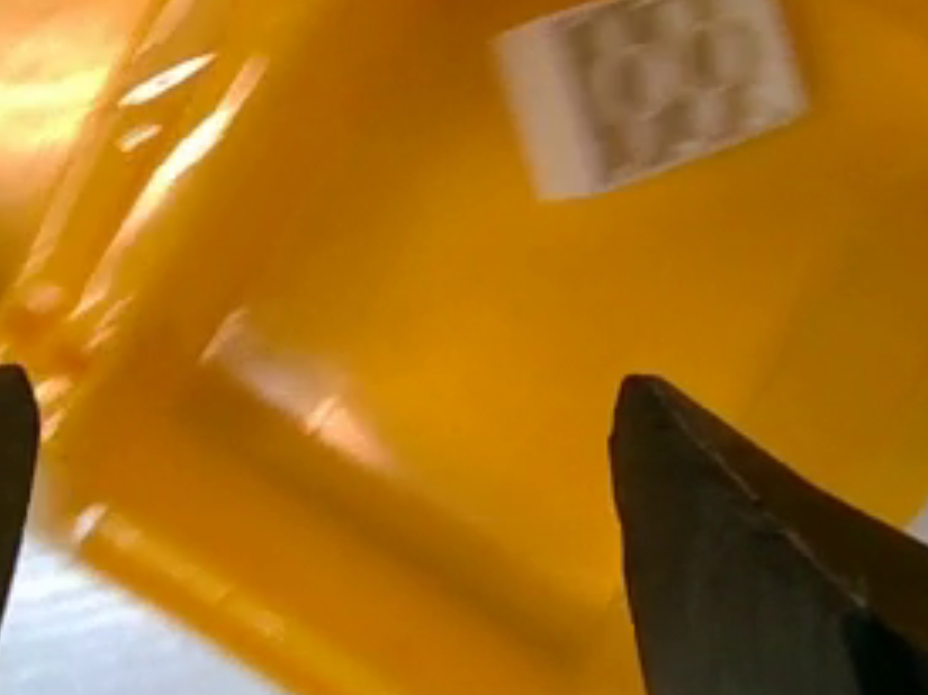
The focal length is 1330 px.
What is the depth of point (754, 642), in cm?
9.6
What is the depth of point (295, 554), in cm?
25.1
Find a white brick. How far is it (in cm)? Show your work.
Location: (652, 79)
Edges: (516, 121), (791, 41)
Span in the image = √((791 - 516)² + (121 - 41)²) = 286 px
Real span ≈ 5.2 cm
Depth = focal length · real span / span in the image = 1330 · 5.2 / 286 = 24.2 cm
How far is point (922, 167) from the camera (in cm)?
24.4
